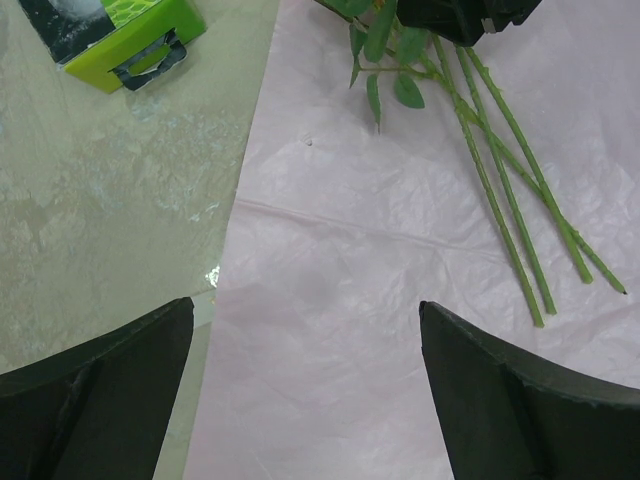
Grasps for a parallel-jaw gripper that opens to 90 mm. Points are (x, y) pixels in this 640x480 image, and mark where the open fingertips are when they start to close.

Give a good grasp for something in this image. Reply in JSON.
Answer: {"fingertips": [[341, 115], [404, 89]]}

